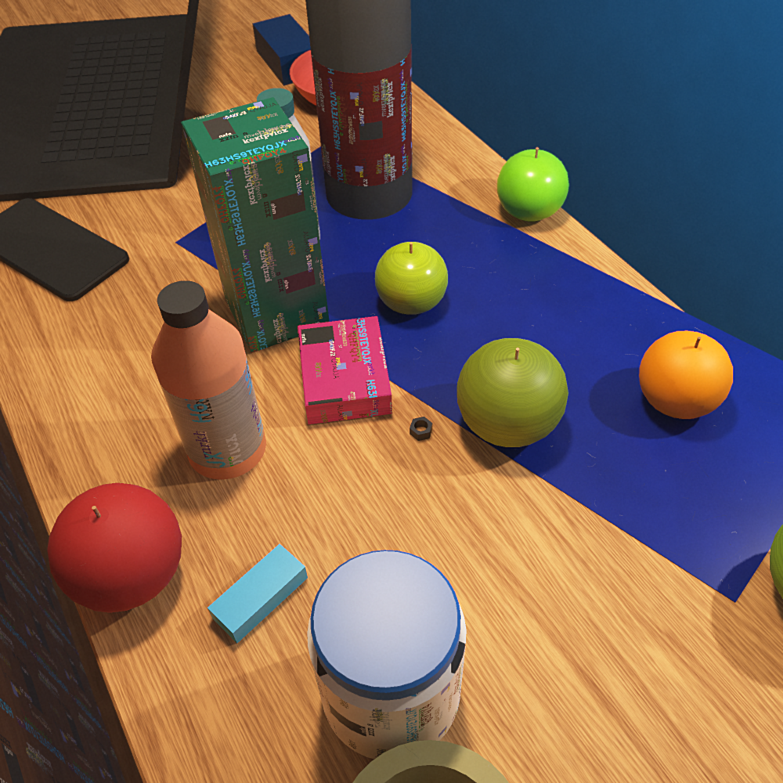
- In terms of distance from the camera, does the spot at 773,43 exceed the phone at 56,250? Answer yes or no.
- Yes.
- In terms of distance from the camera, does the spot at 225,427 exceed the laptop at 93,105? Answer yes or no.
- No.
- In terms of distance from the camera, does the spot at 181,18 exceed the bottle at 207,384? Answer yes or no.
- Yes.
